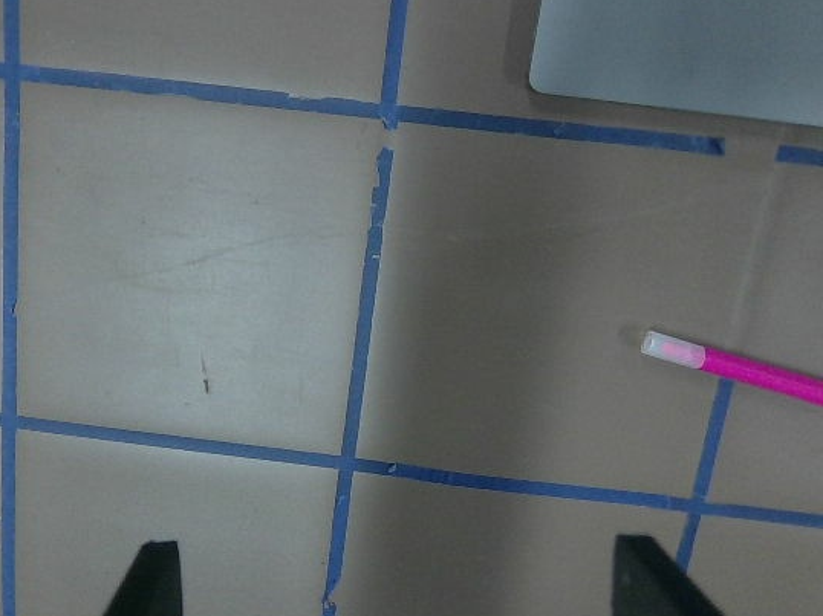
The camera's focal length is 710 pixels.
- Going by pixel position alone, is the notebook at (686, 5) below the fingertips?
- No.
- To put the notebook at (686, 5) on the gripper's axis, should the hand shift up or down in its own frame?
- It's up in the gripper's frame.
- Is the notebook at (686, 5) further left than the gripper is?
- no
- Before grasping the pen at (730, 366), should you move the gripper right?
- yes
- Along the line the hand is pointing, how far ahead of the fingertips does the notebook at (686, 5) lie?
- 26.7 centimetres in the pointing direction.
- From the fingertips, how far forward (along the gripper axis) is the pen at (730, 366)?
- About 28.7 centimetres, forward only.
